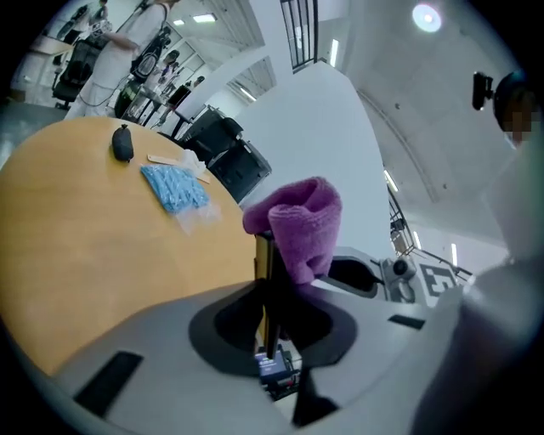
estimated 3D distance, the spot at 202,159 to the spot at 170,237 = 1.2 m
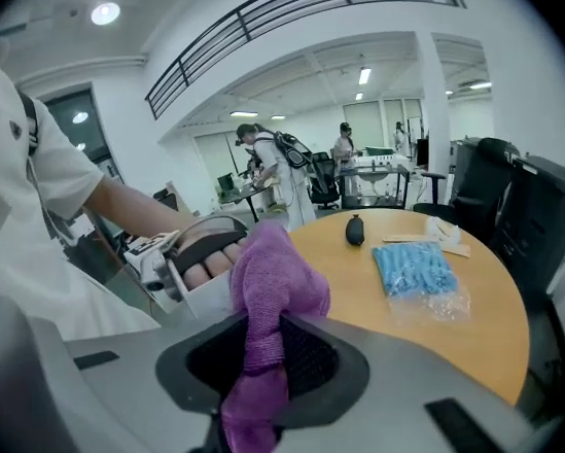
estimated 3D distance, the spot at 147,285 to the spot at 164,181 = 4.4 m
